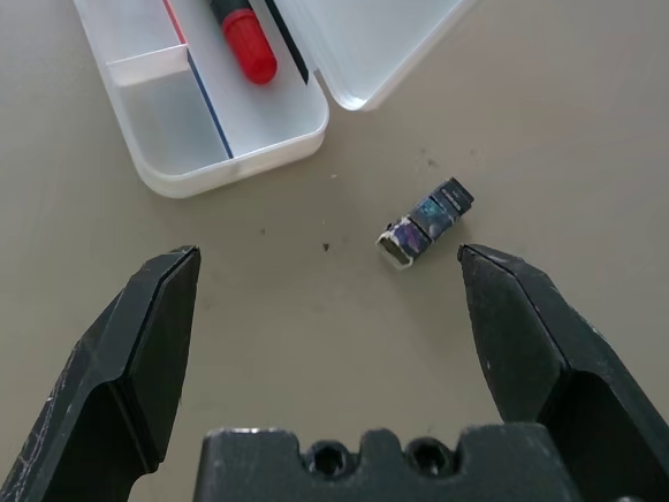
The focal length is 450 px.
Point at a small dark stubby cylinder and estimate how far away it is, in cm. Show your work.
Pixel: (234, 12)
Edge pixels: (220, 26), (253, 9)
Apparent span = √((253 - 220)² + (26 - 9)²) = 37 px
True span ≈ 1.7 cm
Depth = focal length × true span / apparent span = 450 × 1.7 / 37 = 20.7 cm
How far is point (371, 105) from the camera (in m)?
0.181
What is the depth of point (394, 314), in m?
0.189
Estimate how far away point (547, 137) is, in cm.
22.5
